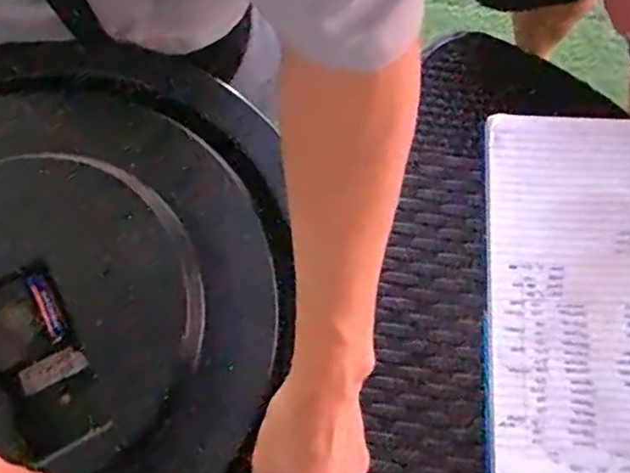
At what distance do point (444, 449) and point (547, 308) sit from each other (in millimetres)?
130

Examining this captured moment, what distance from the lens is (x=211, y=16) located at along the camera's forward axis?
500 mm

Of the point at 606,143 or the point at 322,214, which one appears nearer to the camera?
the point at 322,214

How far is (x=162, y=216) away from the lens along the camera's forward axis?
0.48 m

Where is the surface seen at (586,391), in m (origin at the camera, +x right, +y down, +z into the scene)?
(0.198, 0.112, 0.462)

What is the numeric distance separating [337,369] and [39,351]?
226 millimetres

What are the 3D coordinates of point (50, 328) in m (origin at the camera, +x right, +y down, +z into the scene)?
(-0.189, 0.065, 0.465)

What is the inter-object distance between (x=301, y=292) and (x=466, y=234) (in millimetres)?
178

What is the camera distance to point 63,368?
1.525ft

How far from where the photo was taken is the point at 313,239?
0.36 m

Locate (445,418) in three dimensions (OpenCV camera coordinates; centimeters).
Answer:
(9.9, 13.7, 48.1)

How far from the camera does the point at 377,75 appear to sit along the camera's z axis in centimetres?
30.1

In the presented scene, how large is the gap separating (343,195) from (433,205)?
191 mm

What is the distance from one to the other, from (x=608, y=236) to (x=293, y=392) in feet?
0.89

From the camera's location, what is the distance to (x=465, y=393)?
0.48 meters

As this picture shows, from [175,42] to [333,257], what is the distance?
265 mm

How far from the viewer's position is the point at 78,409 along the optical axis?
46.3cm

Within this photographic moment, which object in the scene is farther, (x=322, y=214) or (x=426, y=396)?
(x=426, y=396)

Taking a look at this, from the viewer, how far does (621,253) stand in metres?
0.48

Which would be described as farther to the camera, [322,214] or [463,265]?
[463,265]

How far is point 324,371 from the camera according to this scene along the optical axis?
38.6cm
